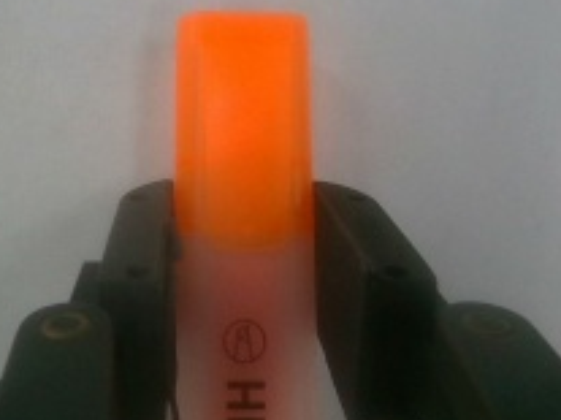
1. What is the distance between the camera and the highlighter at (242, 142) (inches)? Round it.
3 inches from the camera.
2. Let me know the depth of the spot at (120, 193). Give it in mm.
Looks like 109 millimetres.
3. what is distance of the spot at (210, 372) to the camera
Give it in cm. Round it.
8 centimetres from the camera.
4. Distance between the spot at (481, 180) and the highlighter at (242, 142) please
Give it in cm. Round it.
It comes to 6 centimetres.
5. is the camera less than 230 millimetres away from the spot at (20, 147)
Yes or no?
yes
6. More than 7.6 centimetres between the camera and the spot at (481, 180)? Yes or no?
yes
